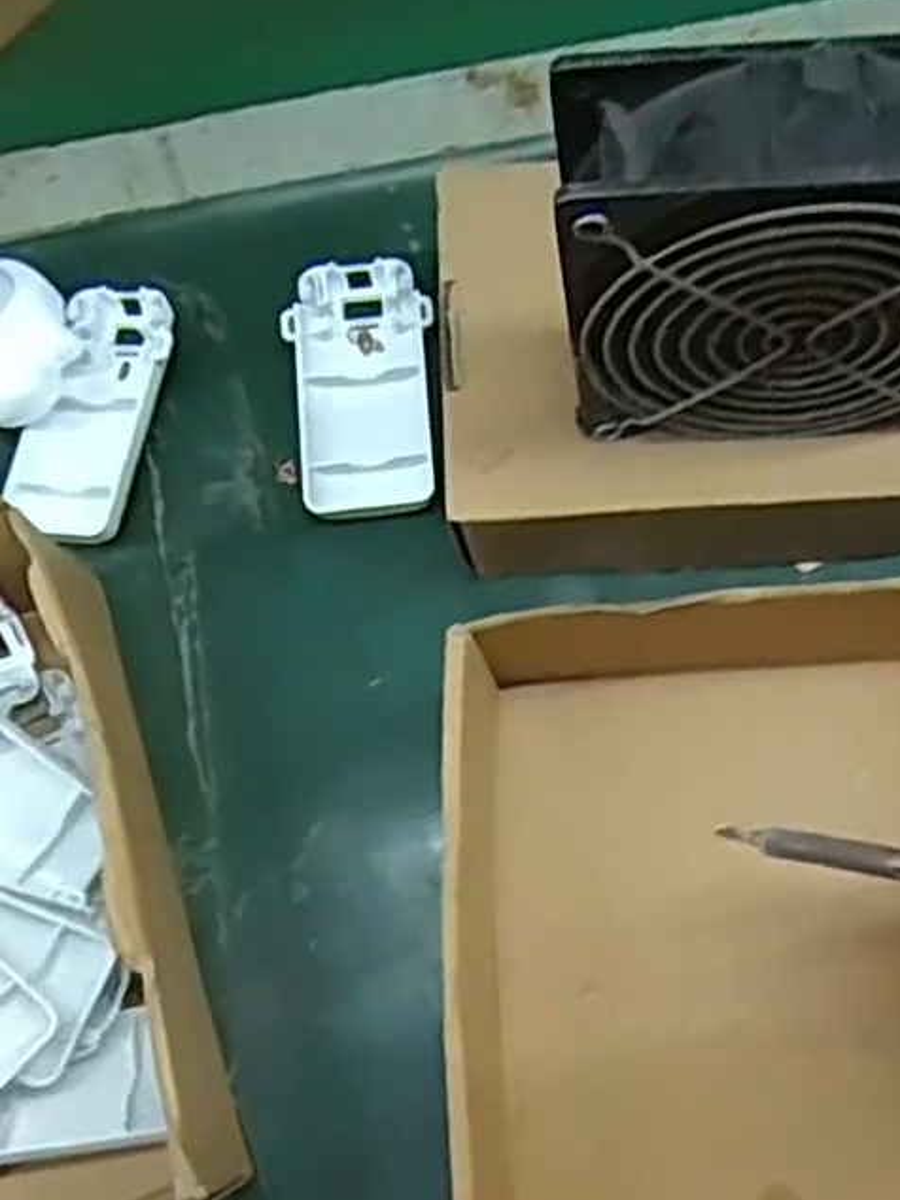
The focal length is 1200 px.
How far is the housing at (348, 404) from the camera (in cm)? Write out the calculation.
Edges: (351, 262), (373, 517)
Real span ≈ 9.2 cm
Apparent span = √((373 - 351)² + (517 - 262)²) = 256 px
Distance from the camera = focal length × real span / apparent span = 1200 × 9.2 / 256 = 43.1 cm
